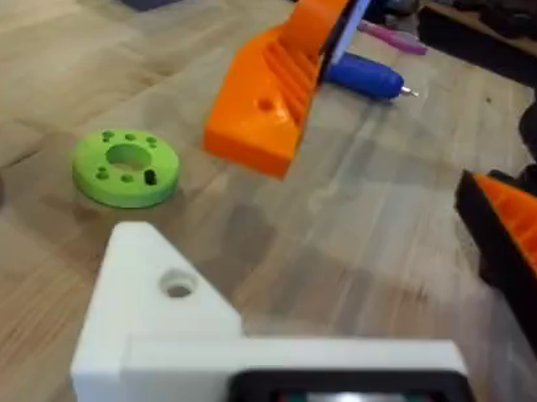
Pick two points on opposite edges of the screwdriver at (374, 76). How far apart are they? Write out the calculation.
Physical span ≈ 4.5 cm
Endpoints: (367, 96), (380, 64)
Span in pixels = √((380 − 367)² + (96 − 64)²) = 35 px
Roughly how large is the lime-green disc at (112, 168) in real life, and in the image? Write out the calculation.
Physical span ≈ 8.5 cm
Endpoints: (73, 168), (178, 168)
Span in pixels = 178 − 73 = 105 px
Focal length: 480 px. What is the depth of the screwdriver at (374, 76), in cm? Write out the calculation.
Depth = focal length × physical span / span in pixels = 480 × 4.5 / 35 = 61.7 cm
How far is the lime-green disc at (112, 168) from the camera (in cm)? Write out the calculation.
Depth = focal length × physical span / span in pixels = 480 × 8.5 / 105 = 38.9 cm
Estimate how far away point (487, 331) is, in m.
0.376
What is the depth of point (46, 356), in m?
0.275
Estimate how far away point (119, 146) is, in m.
0.416
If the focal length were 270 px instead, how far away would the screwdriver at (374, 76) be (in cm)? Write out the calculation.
Depth = focal length × physical span / span in pixels = 270 × 4.5 / 35 = 34.7 cm
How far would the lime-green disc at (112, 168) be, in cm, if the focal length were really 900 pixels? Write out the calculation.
Depth = focal length × physical span / span in pixels = 900 × 8.5 / 105 = 72.9 cm
